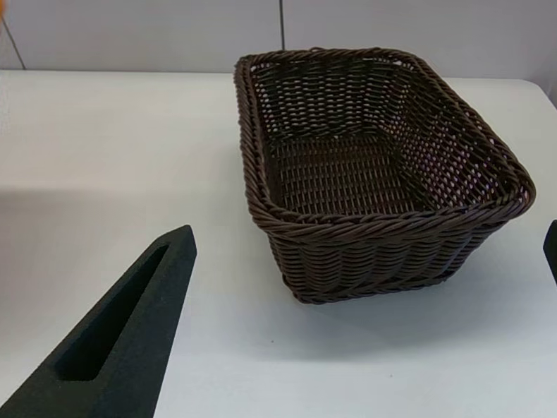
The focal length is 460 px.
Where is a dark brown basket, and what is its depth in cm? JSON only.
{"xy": [387, 181], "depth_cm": 49.9}
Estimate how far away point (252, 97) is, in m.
0.443
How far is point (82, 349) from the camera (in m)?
0.086
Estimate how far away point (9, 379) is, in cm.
31.9
